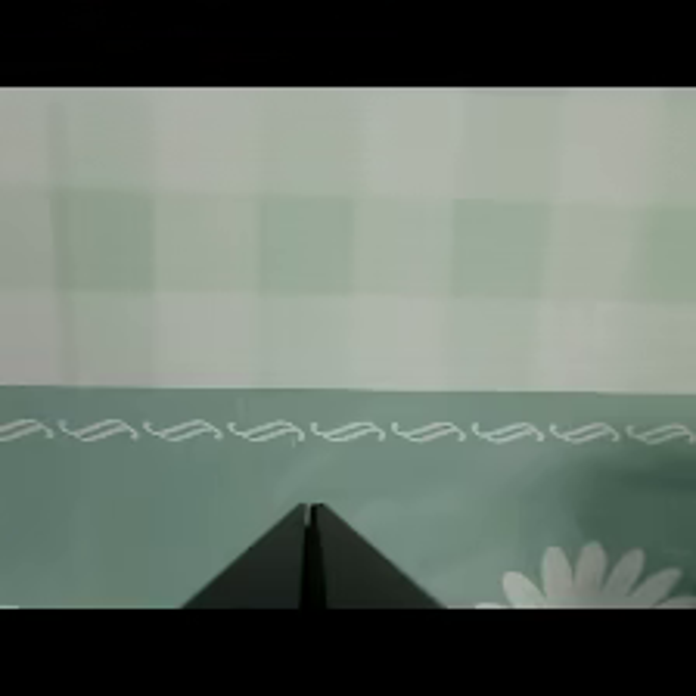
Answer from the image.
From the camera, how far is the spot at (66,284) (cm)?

about 28.8 centimetres

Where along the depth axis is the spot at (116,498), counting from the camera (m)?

about 0.317 metres

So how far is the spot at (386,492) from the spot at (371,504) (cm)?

about 0.9 centimetres

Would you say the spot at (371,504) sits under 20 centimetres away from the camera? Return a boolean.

false

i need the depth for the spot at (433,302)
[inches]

about 11.9 inches

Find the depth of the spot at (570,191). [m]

about 0.293 metres

